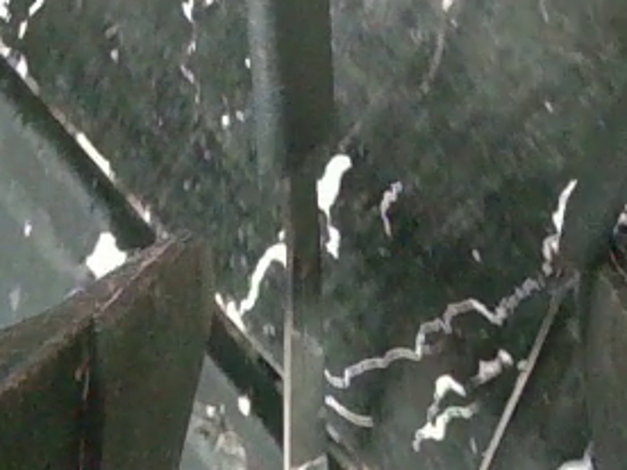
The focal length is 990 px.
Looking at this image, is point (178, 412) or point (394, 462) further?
point (394, 462)

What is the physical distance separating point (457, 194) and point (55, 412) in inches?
3.51

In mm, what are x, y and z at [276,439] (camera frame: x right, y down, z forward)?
(-7, 40, 204)

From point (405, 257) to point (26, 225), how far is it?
105mm

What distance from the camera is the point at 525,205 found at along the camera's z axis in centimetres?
15.6

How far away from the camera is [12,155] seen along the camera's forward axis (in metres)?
0.236

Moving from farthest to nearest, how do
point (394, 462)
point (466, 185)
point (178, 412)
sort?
point (394, 462)
point (466, 185)
point (178, 412)

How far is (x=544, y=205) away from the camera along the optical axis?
0.505 feet

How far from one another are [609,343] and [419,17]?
68mm

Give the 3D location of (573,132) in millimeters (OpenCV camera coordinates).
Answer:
(40, -16, 148)

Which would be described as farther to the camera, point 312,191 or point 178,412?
point 312,191

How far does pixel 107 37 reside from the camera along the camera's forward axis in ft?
0.669

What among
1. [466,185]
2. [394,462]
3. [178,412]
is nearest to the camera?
[178,412]

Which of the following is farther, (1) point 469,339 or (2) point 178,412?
(1) point 469,339

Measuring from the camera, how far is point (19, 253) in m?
0.241

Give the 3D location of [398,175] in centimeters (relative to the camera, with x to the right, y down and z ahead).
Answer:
(1.5, -1.0, 16.9)

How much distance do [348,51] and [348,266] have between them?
3.9 centimetres

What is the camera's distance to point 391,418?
182 mm

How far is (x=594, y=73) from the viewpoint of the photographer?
0.144 metres

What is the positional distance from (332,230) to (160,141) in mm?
44

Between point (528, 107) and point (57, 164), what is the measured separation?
11.7 cm

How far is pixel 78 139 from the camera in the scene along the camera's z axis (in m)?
0.222

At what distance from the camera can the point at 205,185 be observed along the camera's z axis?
0.197 meters
